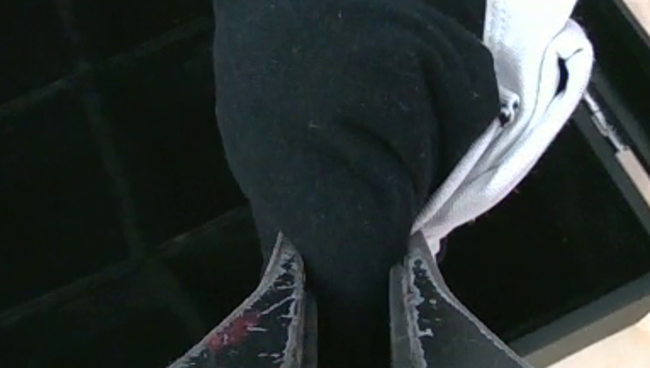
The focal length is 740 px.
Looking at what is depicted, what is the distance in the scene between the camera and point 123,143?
11.19 inches

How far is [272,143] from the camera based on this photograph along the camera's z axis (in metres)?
0.125

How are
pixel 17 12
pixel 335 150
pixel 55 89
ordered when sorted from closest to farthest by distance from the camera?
pixel 335 150 → pixel 55 89 → pixel 17 12

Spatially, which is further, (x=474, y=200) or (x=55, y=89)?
(x=55, y=89)

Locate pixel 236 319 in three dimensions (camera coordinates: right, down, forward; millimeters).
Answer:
(-11, 18, 98)

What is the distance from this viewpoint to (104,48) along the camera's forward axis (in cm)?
30.2

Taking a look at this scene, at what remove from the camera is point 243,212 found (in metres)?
0.263

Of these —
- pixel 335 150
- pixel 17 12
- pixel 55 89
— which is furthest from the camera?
pixel 17 12

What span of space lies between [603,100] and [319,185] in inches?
5.67

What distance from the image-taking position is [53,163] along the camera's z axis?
287 millimetres

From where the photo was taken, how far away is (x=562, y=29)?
132 mm

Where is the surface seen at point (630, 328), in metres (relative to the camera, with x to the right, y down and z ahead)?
(0.119, 0.056, 0.278)

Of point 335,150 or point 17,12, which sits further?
point 17,12

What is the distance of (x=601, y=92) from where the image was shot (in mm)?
230

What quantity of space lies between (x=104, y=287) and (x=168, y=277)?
23mm

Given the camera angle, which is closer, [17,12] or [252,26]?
[252,26]

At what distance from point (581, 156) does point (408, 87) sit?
0.434ft

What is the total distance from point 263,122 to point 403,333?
49mm

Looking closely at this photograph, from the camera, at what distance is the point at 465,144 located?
0.420ft

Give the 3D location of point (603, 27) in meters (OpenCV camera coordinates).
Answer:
(0.091, -0.051, 0.230)

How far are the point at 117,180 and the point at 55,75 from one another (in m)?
0.059

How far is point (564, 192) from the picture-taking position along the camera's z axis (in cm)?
23.8

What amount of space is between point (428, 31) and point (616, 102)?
12.6 cm
